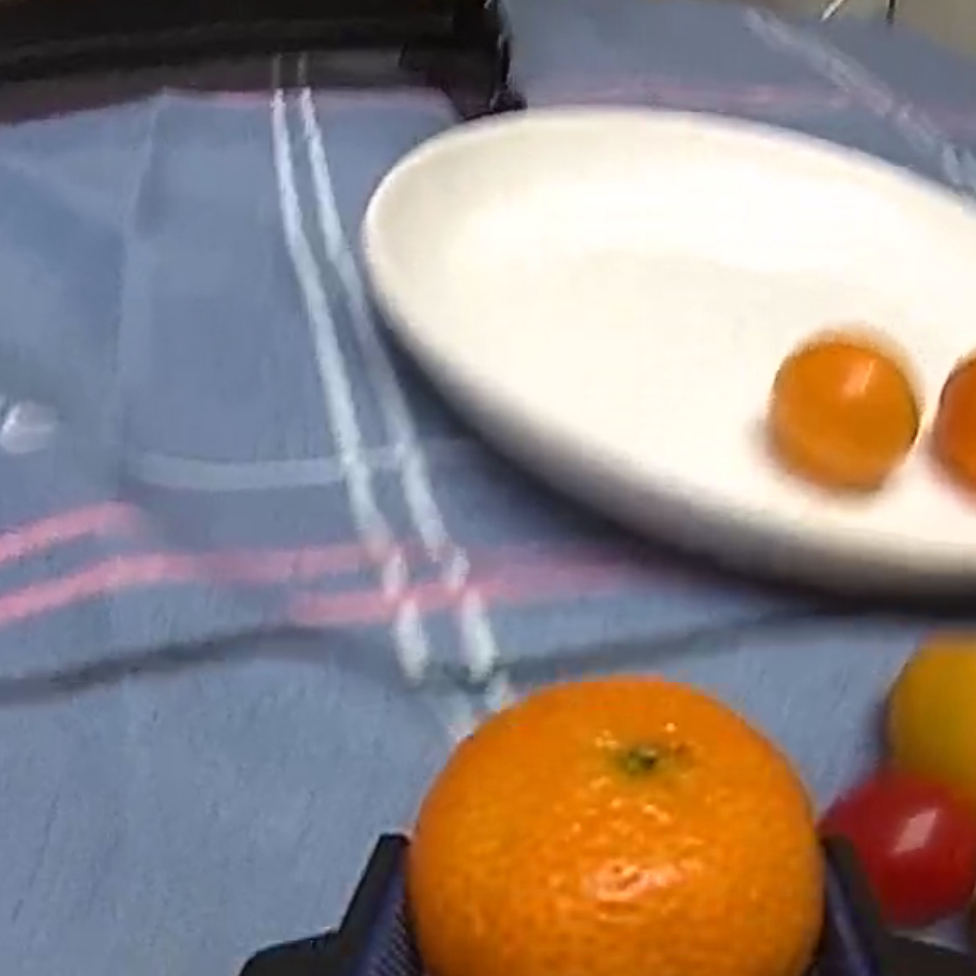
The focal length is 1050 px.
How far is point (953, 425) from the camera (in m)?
0.26
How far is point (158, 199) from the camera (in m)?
0.33
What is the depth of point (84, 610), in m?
0.19
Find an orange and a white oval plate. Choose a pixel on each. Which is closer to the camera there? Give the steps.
Orange: at (613, 851), depth ≈ 9.6 cm
White oval plate: at (605, 284), depth ≈ 32.4 cm
Comparison: 9.6 < 32.4
Answer: orange
